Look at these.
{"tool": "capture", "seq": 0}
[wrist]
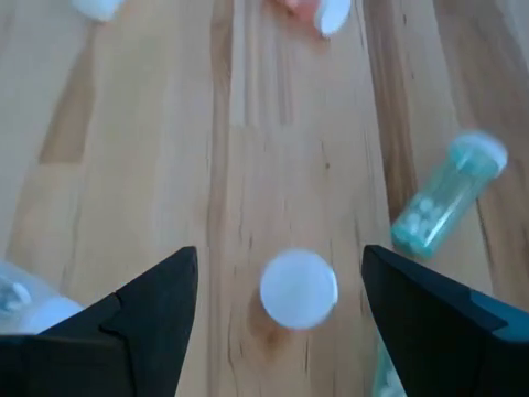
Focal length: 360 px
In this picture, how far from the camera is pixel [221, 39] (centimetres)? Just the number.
24.3
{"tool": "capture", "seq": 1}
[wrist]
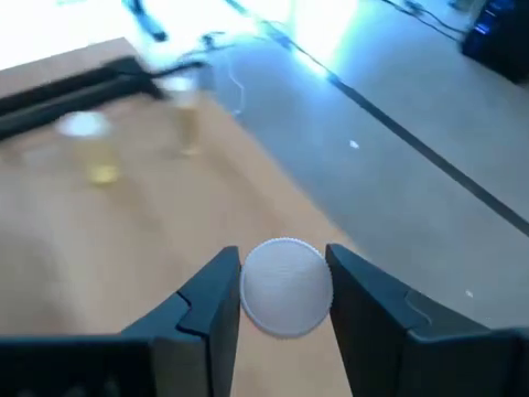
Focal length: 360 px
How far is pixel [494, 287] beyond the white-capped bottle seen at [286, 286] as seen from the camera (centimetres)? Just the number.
128.8
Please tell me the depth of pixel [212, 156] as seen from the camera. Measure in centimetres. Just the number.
33.5
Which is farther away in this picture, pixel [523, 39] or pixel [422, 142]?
pixel [523, 39]
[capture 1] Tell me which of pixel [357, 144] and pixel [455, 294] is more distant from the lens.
pixel [357, 144]
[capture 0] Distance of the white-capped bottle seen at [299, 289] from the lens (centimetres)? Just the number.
12.5
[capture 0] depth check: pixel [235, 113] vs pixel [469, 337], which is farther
pixel [235, 113]
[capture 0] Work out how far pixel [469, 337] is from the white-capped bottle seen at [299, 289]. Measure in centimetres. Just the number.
6.7
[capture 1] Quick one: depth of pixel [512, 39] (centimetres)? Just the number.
224.1
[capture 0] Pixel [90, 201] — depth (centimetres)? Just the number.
21.0
